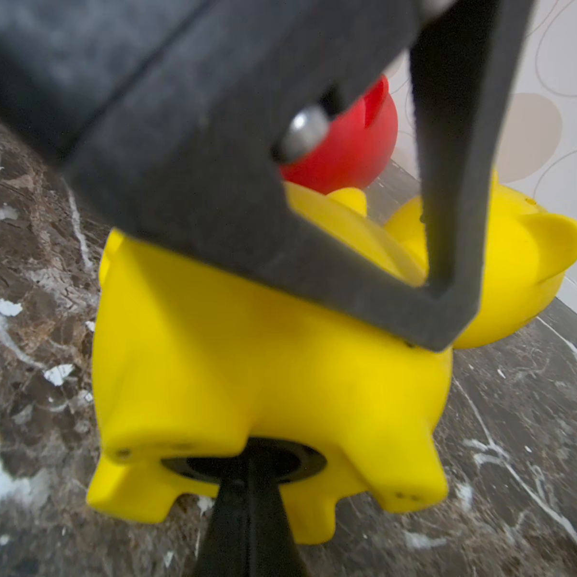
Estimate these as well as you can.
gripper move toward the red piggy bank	Right by 0.082 metres, up by 0.082 metres, forward by 0.199 metres
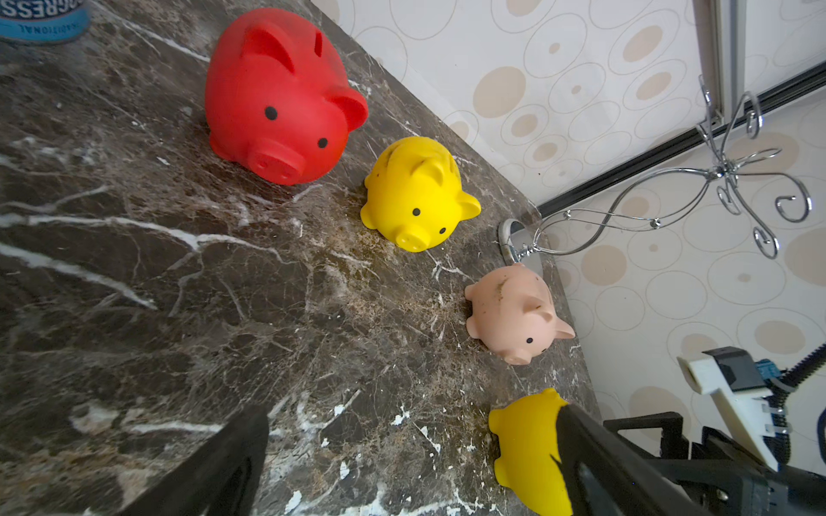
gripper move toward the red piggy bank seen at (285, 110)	Left by 0.079 metres, up by 0.083 metres, forward by 0.142 metres
